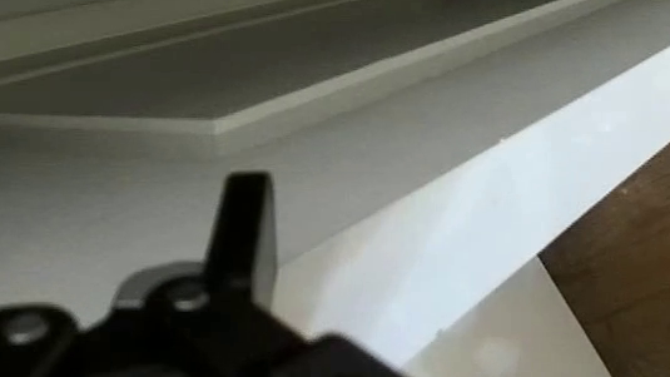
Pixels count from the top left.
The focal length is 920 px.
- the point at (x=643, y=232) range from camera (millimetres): 1113
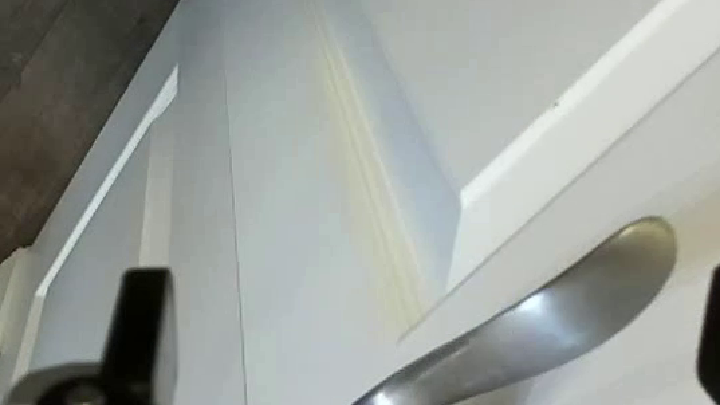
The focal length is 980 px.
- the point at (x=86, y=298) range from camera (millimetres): 790
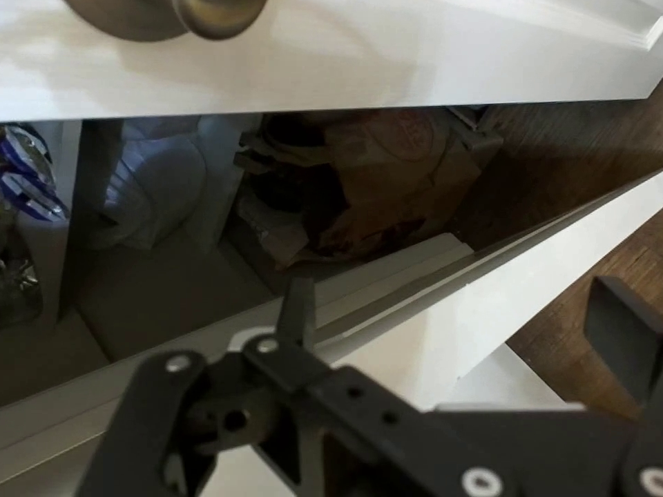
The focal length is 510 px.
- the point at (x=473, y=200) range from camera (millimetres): 1145
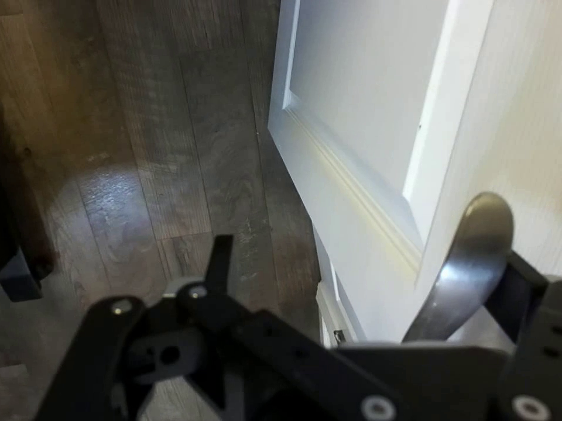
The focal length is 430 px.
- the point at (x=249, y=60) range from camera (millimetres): 1014
